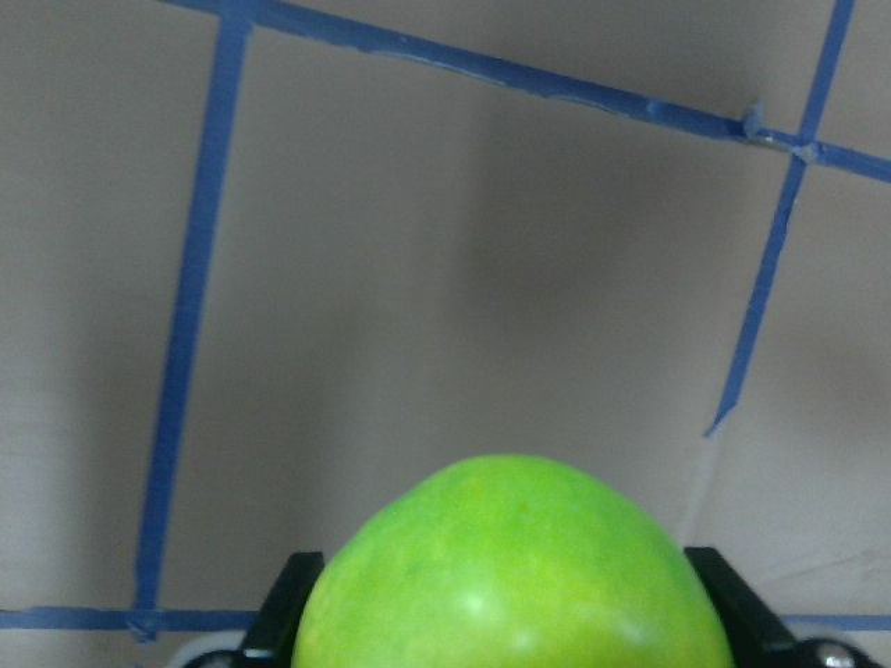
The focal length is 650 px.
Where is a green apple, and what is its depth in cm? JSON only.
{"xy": [511, 562], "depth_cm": 14.0}
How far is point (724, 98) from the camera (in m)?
0.276
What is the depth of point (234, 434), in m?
0.256
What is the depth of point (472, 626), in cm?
12.9
